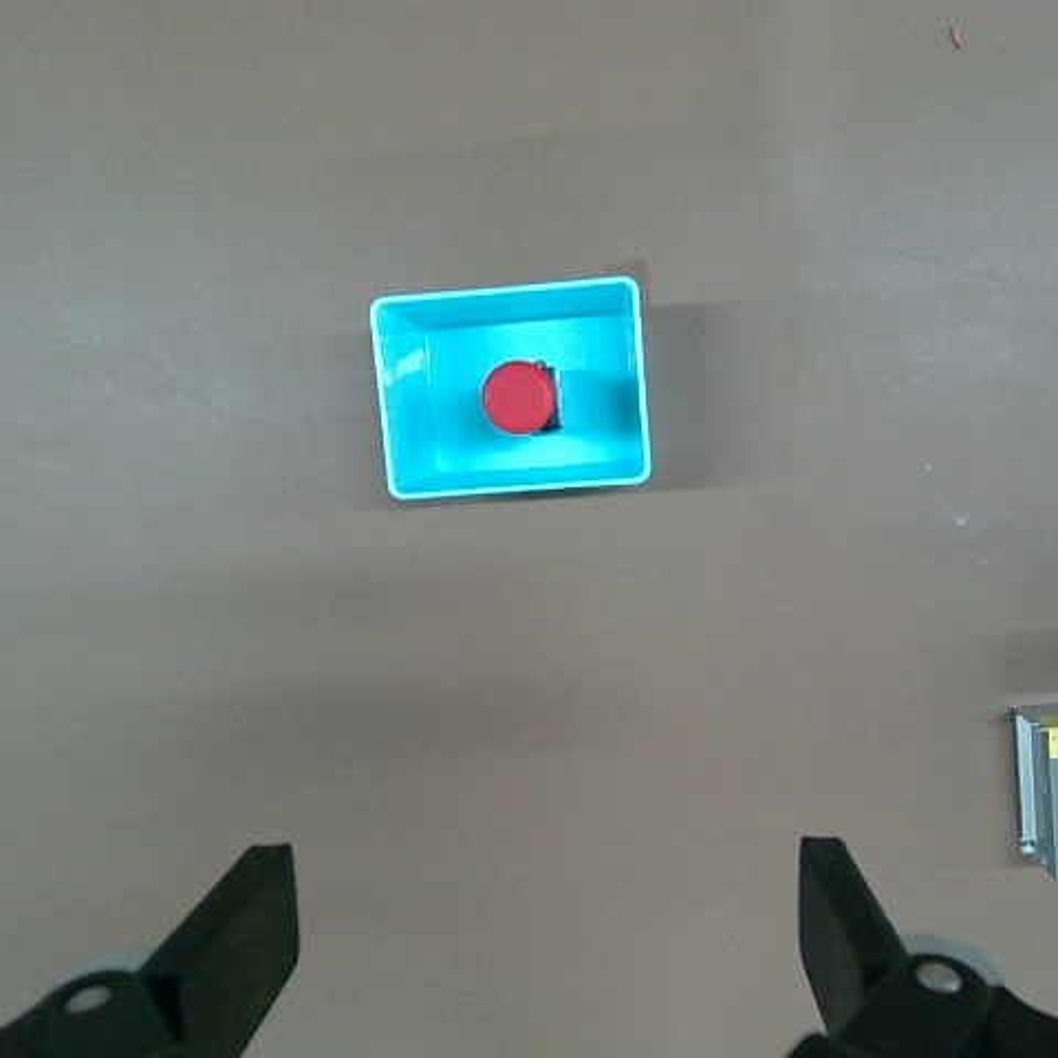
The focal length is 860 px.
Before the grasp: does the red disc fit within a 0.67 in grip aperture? no
